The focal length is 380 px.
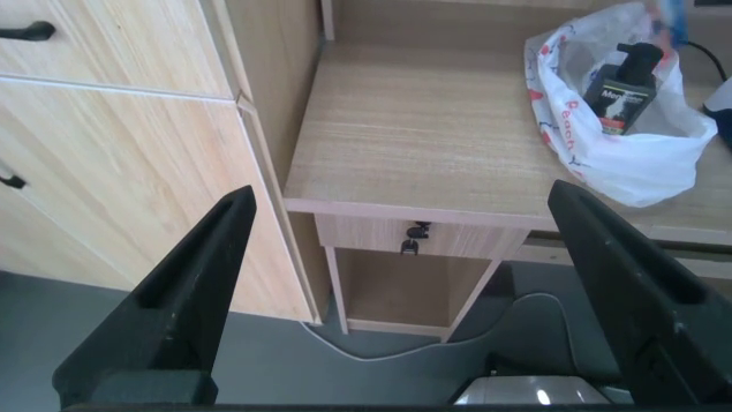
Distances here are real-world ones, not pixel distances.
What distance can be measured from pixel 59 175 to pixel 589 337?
1.25m

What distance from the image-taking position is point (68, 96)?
0.42 metres

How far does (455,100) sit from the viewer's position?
56.0cm

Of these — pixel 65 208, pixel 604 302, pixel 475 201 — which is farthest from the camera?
pixel 65 208

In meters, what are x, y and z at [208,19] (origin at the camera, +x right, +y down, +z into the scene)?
(-0.133, -0.158, 0.324)

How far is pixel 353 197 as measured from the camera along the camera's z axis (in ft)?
1.50

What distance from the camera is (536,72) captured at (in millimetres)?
559

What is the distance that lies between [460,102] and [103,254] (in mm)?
765

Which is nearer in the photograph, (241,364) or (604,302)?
(604,302)

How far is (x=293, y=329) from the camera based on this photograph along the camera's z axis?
1068mm

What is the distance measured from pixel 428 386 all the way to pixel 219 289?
1.01 m

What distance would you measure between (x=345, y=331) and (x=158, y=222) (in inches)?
23.05

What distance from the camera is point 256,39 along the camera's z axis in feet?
1.31

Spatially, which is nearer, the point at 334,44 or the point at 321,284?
the point at 334,44

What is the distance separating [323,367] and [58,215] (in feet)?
2.26

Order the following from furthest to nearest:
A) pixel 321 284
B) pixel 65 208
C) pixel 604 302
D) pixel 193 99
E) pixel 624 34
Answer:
pixel 321 284 → pixel 65 208 → pixel 624 34 → pixel 193 99 → pixel 604 302

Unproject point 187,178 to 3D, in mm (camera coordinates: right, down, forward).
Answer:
(-241, -37, 516)

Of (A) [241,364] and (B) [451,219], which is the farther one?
(A) [241,364]

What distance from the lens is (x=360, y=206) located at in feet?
1.49

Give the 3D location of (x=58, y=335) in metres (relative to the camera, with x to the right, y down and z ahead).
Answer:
(-0.869, 0.365, 1.066)

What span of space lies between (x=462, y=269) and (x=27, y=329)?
3.994ft

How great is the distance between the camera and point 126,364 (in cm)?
6.9

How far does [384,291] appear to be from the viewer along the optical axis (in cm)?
100.3
